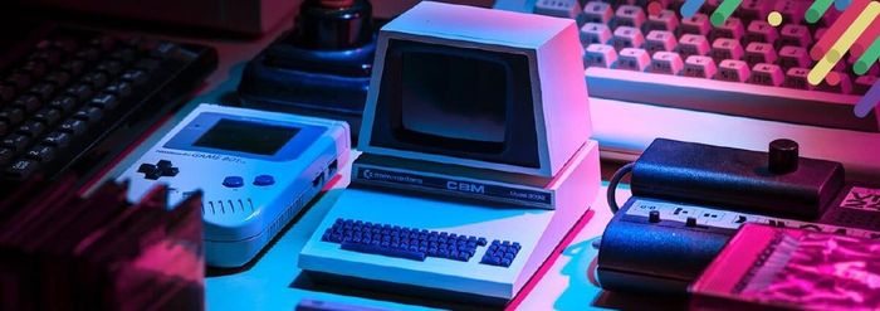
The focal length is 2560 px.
What's the straight distance from the computer screen seen at 456,102 over to the retro electronics device seen at 242,171? (Unit: m) Format: JSON
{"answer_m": 0.14}
Along whichever side is longest, how long is the keyboard with colored keys seen at 416,243? (Unit: m) Format: JSON
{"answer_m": 0.11}
What is the real-world size of the retro electronics device seen at 242,171 at its longest? (Unit: m) Format: JSON
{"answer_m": 0.14}
Quick one: depth of the keyboard with colored keys seen at 416,243? (Unit: m) Format: JSON
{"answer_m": 1.47}
need width of the computer screen seen at 456,102
(Unit: m) Format: JSON
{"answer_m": 0.09}
Tell me how long the commodore brand label seen at 454,186 is, end to end. (Unit: m) Format: JSON
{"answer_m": 0.12}
